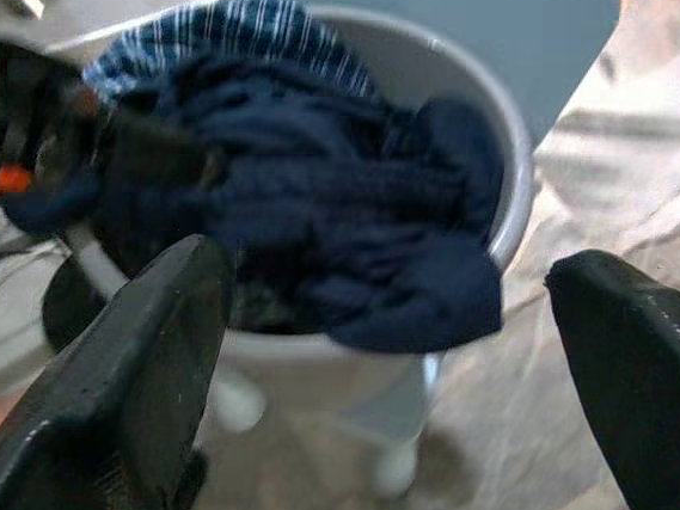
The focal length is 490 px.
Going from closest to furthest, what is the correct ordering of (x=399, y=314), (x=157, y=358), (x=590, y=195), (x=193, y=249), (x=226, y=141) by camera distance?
(x=157, y=358) < (x=193, y=249) < (x=399, y=314) < (x=226, y=141) < (x=590, y=195)

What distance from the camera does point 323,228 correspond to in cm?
31.2

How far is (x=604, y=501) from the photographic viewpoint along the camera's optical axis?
75.0 cm

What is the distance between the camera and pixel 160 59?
0.402m

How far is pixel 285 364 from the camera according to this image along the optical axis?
11.02 inches

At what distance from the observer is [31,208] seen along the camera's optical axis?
0.994 ft

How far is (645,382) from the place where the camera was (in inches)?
2.77

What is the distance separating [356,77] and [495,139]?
0.538ft

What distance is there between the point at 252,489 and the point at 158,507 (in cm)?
80.0

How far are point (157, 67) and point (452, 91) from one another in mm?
250

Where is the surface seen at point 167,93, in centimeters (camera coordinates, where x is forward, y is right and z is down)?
(35.3, -12.7, -11.8)

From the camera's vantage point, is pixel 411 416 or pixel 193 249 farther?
pixel 411 416

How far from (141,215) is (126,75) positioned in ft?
0.508

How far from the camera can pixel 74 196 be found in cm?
30.0

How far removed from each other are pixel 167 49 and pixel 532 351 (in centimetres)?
77.0

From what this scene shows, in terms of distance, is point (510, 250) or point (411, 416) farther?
point (411, 416)

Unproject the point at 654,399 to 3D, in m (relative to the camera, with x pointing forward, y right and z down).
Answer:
(0.069, 0.046, 0.021)

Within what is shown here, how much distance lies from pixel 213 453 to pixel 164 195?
2.133ft

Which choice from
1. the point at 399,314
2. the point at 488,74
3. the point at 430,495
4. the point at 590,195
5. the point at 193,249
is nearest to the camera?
the point at 193,249

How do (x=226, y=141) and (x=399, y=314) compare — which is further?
(x=226, y=141)

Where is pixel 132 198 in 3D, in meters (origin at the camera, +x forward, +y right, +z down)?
(0.291, -0.125, -0.034)

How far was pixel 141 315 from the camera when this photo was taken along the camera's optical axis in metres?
0.067

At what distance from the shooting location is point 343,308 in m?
0.286
